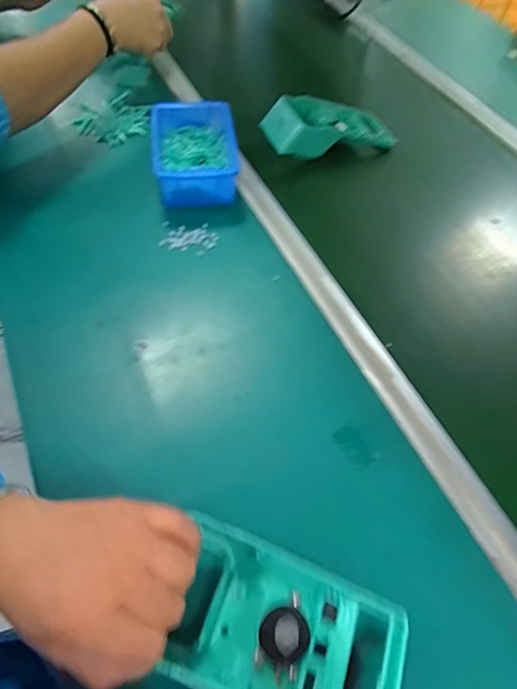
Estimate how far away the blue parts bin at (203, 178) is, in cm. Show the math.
Endpoints: (193, 102), (193, 207)
True span ≈ 13.2 cm
Apparent span = 207 - 102 = 105 px
Focal length ≈ 440 px
Distance = focal length * true span / apparent span = 440 * 13.2 / 105 = 55.3 cm
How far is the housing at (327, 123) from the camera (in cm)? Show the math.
Endpoints: (260, 120), (393, 146)
True span ≈ 19.3 cm
Apparent span = sqrt((393 - 260)^2 + (146 - 120)^2) = 136 px
Distance = focal length * true span / apparent span = 440 * 19.3 / 136 = 62.4 cm
